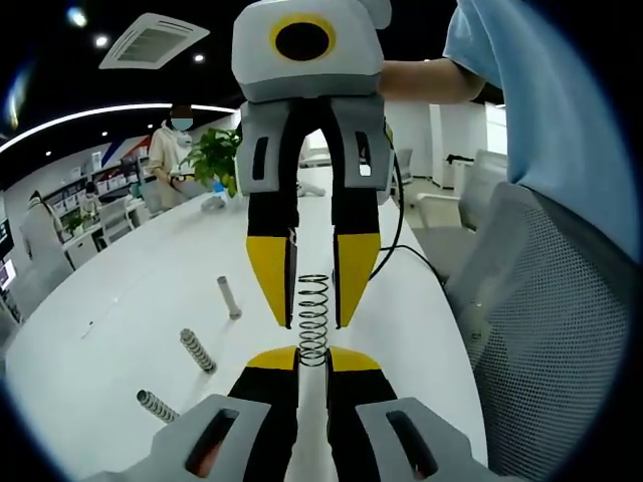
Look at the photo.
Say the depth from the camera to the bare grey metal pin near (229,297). 9.2 inches
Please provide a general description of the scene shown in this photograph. The photograph shows an office in which two grippers with yellow-tipped jaws meet around a metal coil above a white table. Several small cylindrical parts lie on the table, and a green plant stands farther back. People, chairs and shelves are visible in the surroundings.
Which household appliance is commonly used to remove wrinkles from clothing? A clothes iron
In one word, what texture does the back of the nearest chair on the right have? Mesh
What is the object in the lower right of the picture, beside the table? It is a grey chair with a mesh back.
